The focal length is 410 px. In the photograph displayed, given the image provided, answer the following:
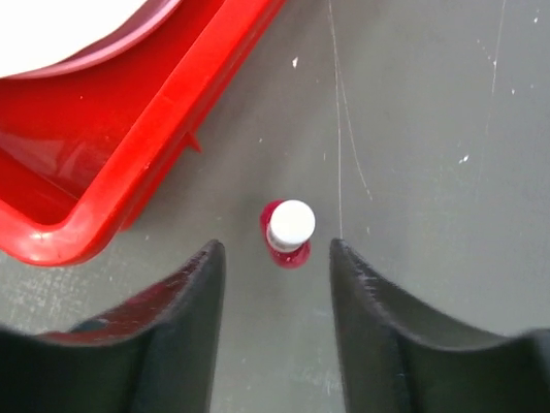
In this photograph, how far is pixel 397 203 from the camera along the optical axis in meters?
0.223

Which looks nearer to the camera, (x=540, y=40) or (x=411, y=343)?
(x=411, y=343)

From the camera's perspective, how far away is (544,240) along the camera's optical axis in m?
0.222

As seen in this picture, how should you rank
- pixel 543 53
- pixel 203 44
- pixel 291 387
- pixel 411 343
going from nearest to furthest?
pixel 411 343 < pixel 203 44 < pixel 291 387 < pixel 543 53

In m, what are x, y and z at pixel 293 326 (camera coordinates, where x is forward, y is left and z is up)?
(0.212, -0.010, -0.062)

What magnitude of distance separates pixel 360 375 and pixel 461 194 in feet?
0.533

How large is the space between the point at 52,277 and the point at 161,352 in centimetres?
16.8

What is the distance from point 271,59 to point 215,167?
0.072m

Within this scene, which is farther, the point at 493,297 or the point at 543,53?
the point at 543,53

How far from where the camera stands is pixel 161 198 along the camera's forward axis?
21.9 cm

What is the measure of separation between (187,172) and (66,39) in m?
0.084

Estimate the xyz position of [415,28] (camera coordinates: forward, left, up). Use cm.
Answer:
(24.0, -8.6, 10.9)

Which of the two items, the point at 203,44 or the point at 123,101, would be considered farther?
the point at 123,101

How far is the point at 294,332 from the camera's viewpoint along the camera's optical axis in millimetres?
211

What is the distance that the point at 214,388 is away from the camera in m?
0.206

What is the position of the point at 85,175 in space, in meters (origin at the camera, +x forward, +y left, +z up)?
(0.216, 0.101, 0.017)

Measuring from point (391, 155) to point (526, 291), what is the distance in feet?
0.346

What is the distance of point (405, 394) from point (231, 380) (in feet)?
0.534

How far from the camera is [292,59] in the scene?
23.4cm

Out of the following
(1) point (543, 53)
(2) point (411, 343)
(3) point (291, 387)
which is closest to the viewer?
(2) point (411, 343)

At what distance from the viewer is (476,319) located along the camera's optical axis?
215mm

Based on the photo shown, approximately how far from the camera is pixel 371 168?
0.226m

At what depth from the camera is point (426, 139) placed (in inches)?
9.01
